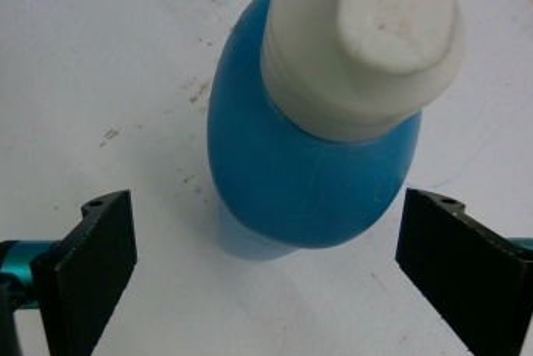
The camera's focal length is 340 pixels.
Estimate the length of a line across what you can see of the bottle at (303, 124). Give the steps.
Real size ≈ 4.8 cm
Edges: (209, 124), (418, 124)
Apparent size = 418 − 209 = 209 px
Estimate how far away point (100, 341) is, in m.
0.217
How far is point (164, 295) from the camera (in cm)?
22.4
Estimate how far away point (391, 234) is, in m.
0.240
